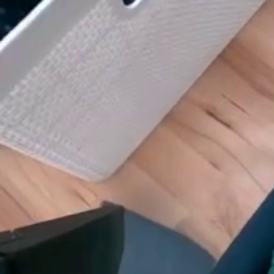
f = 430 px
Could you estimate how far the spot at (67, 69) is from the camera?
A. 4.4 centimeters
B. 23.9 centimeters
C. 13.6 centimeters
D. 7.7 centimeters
B

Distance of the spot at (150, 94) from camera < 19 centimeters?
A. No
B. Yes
A

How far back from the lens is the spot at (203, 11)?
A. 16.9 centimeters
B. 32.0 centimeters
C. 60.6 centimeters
B

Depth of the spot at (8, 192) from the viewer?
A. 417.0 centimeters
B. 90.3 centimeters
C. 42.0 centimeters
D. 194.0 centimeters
C

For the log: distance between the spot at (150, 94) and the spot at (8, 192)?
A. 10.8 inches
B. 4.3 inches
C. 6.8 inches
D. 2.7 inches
C

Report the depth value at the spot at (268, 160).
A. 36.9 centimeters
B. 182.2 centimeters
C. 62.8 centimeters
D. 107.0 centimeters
A

